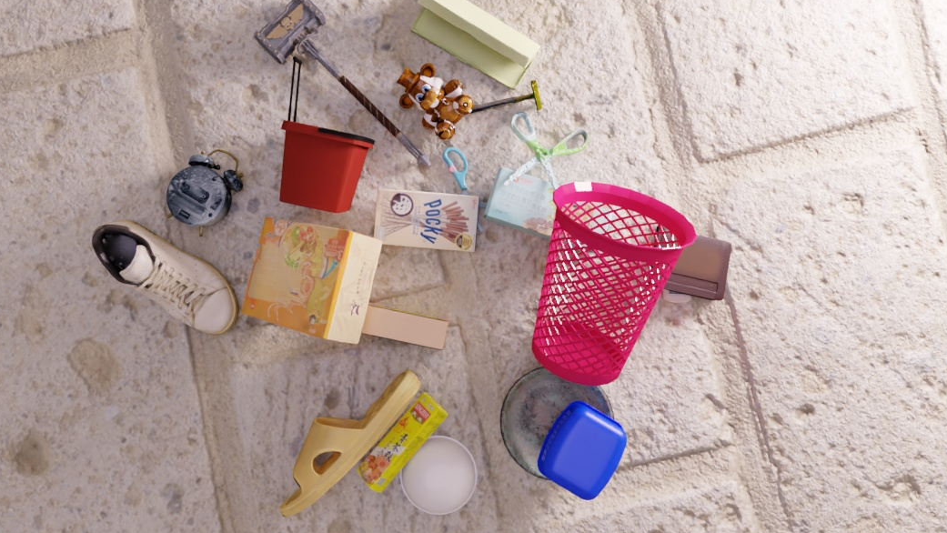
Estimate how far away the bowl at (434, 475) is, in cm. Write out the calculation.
Edges: (467, 449), (415, 507)
True size across the line of sight ≈ 11.0 cm
Size in pixels = √((467 - 415)² + (507 - 449)²) = 78 px
Focal length ≈ 830 px
Distance = focal length · true size / size in pixels = 830 · 11.0 / 78 = 117.1 cm
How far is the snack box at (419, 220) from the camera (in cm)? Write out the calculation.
Edges: (374, 216), (477, 224)
True size across the line of sight ≈ 15.0 cm
Size in pixels = √((477 - 374)² + (224 - 216)²) = 103 px
Distance = focal length · true size / size in pixels = 830 · 15.0 / 103 = 120.9 cm
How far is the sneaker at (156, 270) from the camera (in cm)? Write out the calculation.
Edges: (94, 232), (237, 317)
True size across the line of sight ≈ 23.7 cm
Size in pixels = √((237 - 94)² + (317 - 232)²) = 166 px
Distance = focal length · true size / size in pixels = 830 · 23.7 / 166 = 118.5 cm
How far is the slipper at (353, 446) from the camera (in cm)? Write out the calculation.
Edges: (279, 509), (415, 373)
True size across the line of sight ≈ 26.6 cm
Size in pixels = √((415 - 279)² + (509 - 373)²) = 192 px
Distance = focal length · true size / size in pixels = 830 · 26.6 / 192 = 115.0 cm
